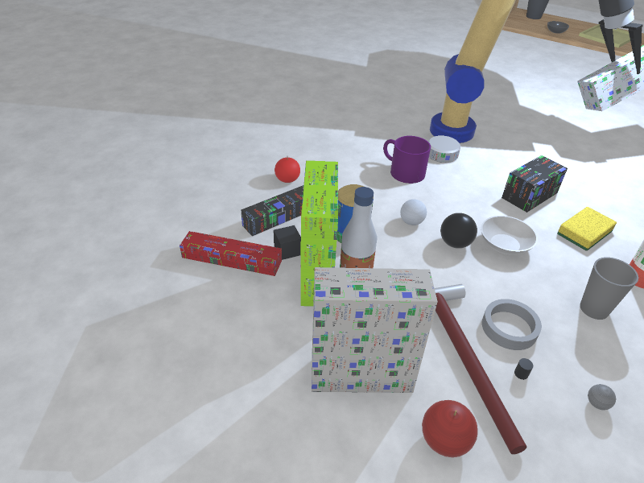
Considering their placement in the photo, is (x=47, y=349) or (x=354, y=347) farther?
(x=47, y=349)

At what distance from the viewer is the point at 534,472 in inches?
28.33

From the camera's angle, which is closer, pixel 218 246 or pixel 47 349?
pixel 47 349

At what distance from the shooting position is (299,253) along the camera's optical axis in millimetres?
1034

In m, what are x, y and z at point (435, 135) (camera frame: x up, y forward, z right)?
(0.290, 1.406, 0.312)

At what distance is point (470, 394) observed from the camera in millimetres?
809

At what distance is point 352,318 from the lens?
2.256 feet

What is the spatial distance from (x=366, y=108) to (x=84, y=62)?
0.97 m

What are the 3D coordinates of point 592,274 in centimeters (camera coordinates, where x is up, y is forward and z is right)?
(-5.7, 90.3, 47.6)

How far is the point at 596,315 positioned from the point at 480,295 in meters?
0.20

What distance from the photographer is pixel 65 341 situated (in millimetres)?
861

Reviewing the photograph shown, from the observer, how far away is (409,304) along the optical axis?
2.200 feet

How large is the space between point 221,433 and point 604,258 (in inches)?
28.19

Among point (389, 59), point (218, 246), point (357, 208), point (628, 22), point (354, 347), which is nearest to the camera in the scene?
point (354, 347)

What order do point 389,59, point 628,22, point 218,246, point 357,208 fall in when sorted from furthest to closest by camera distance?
point 389,59
point 628,22
point 218,246
point 357,208

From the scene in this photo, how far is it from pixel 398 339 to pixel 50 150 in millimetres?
1057

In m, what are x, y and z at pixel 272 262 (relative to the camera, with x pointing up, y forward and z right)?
(-0.039, 0.972, -0.094)

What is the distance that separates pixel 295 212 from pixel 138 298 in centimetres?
37.0

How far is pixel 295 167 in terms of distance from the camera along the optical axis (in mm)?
1196

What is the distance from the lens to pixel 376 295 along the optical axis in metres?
0.67

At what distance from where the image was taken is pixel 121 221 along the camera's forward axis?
3.612ft

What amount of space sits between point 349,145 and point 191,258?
56.6 cm
